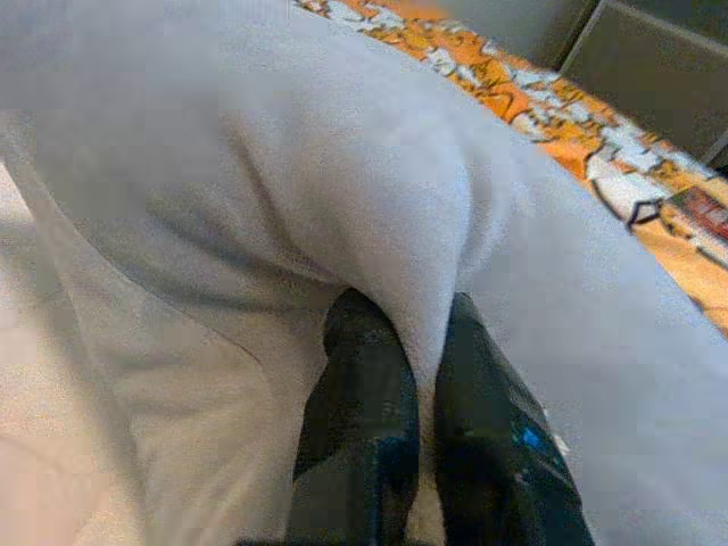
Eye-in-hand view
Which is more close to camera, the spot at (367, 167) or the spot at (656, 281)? spot at (367, 167)
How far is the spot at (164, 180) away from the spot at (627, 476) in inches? 4.7
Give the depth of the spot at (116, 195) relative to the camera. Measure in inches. 4.7
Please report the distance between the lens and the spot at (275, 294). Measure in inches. 4.4
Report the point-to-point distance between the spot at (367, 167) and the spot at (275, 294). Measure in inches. 1.6
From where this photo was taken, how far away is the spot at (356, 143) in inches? 3.6
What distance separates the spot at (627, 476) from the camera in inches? 3.7
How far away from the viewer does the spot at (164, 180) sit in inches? 4.3
